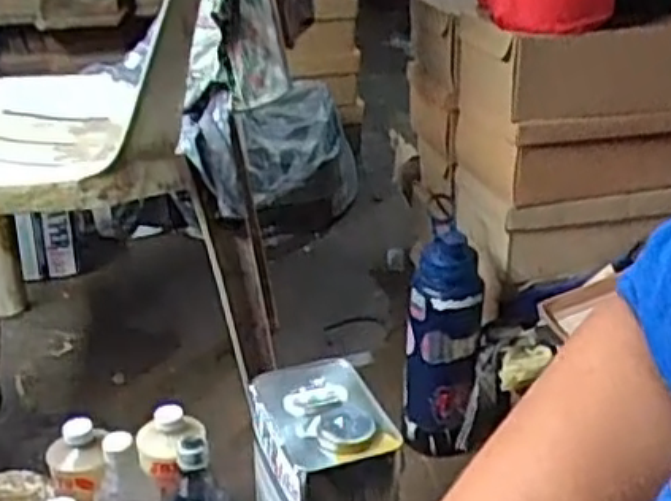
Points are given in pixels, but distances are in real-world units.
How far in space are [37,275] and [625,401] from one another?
1381 millimetres

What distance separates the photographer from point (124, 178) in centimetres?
97.0

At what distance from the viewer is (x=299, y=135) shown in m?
1.69

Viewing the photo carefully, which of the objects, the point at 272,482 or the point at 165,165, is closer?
the point at 272,482

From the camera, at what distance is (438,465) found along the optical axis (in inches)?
45.45

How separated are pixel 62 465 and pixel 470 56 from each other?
70.3 cm

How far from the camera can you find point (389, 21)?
2819 mm

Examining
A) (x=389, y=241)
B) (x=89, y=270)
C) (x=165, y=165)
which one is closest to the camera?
(x=165, y=165)

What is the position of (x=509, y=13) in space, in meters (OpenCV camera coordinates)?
(0.201, -0.274, 1.048)

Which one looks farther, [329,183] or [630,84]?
[329,183]

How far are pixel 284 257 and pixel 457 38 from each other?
624mm

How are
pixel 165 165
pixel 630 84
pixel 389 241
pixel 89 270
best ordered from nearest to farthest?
pixel 165 165 < pixel 630 84 < pixel 89 270 < pixel 389 241

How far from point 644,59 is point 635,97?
0.05m

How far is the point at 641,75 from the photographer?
1.10m

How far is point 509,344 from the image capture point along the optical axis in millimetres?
1072

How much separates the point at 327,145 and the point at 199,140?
2.182ft

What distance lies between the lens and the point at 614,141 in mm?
1095

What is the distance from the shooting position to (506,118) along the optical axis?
1.05m

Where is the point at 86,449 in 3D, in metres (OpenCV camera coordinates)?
(-0.261, 0.209, 0.963)

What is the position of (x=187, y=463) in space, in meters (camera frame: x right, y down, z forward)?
(-0.145, 0.210, 0.901)

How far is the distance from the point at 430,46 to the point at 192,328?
1.974ft

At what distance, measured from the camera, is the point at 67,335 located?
142.3cm
